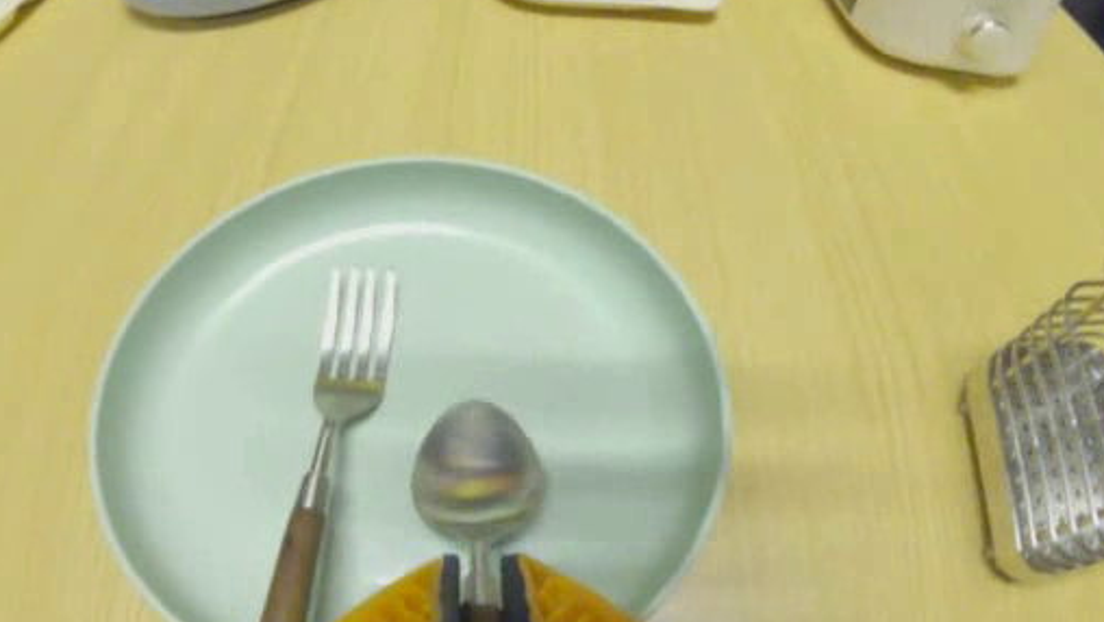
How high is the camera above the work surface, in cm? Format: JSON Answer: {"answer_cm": 22.8}
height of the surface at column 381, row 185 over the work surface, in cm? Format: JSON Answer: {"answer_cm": 2.3}
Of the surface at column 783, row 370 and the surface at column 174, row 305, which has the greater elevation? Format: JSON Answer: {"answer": "surface at column 174, row 305"}
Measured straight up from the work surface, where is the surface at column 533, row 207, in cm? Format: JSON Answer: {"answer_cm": 2.2}
